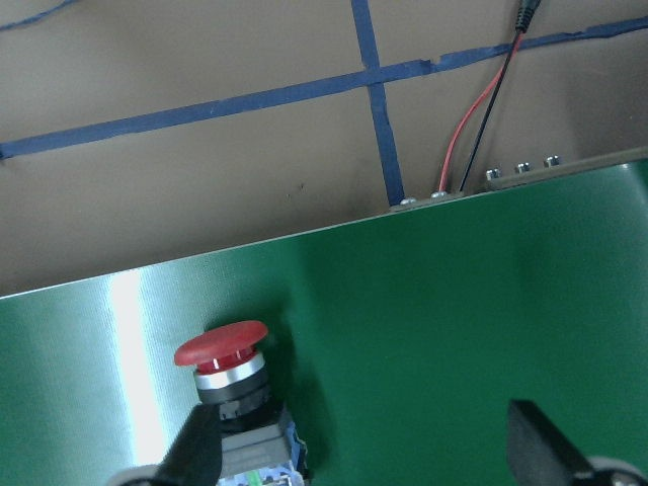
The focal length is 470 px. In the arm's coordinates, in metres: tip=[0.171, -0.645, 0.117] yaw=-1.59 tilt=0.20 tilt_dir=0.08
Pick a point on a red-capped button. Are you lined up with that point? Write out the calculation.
Red-capped button: pixel (226, 346)
Going straight down, the gripper lands at: (355, 380)
Error right in the picture ≈ -0.053 m
Error up in the picture ≈ 0.019 m
Picture right, in the arm's axes = (cos(yaw), sin(yaw)) = (cos(-1.59), sin(-1.59)) = (-0.019, -1.000)
Picture up, in the arm's axes = (-sin(yaw), cos(yaw)) = (1.000, -0.019)
Move = error right · picture right + error up · picture up = -0.053 · (-0.019, -1.000) + 0.019 · (1.000, -0.019) = (0.020, 0.053) m
New position = tip + move = (0.171, -0.645) + (0.020, 0.053) = (0.191, -0.592) m
Length of the move = √(0.020² + 0.053²) = 0.057 m
Lined up (within 0.02 m)? 0.057 ≥ 0.02, so no
